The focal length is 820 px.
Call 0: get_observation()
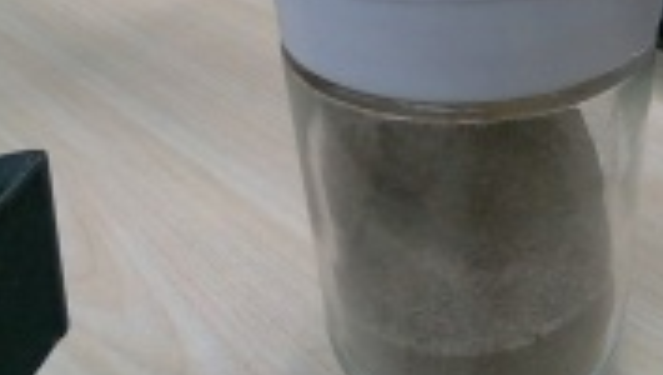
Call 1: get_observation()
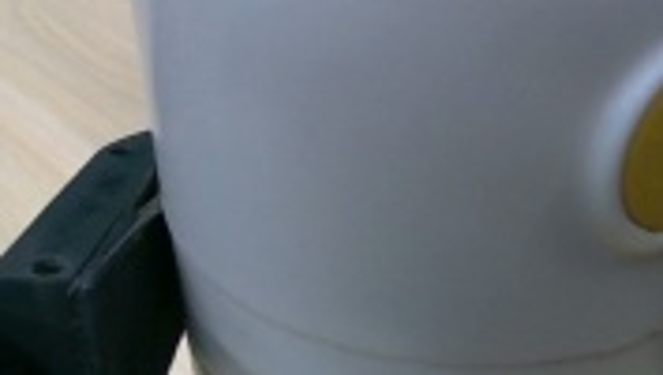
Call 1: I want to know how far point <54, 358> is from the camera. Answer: 6.8 cm
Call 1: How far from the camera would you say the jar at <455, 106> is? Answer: 4.7 cm
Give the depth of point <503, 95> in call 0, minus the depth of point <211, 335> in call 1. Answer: 3.9 cm
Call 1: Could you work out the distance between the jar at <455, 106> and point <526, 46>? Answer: 0.5 cm
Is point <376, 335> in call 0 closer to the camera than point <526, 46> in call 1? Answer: no
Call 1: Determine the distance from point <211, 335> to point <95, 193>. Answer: 2.2 cm
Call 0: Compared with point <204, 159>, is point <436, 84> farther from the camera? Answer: no
